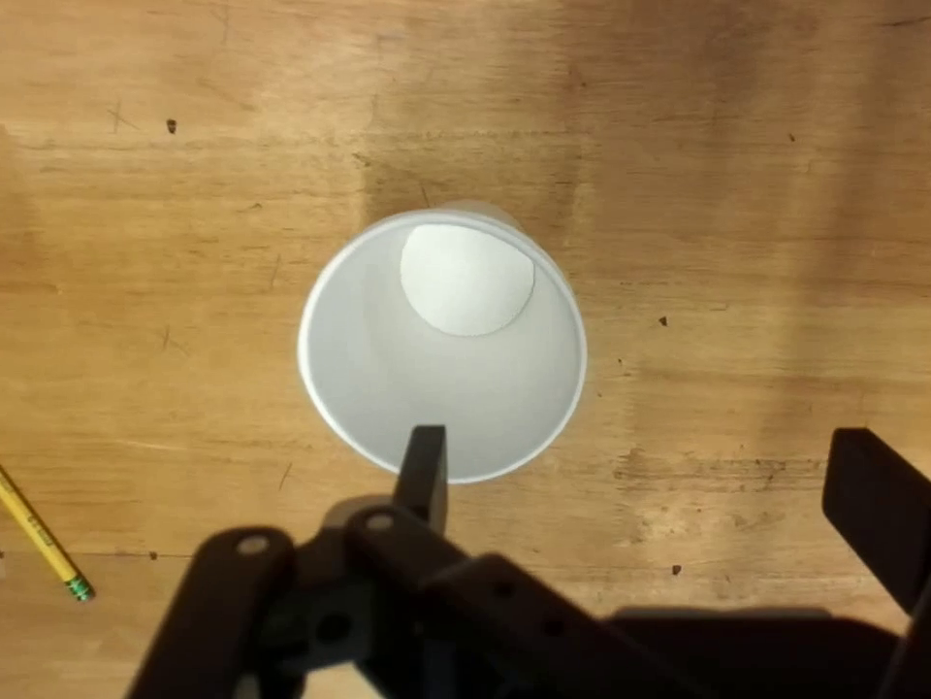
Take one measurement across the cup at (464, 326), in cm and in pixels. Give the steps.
True size ≈ 8.9 cm
Endpoints: (348, 443), (541, 250)
Size in the image = √((541 − 348)² + (443 − 250)²) = 273 px
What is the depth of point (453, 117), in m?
0.30
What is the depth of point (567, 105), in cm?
30.0
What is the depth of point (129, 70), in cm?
30.1
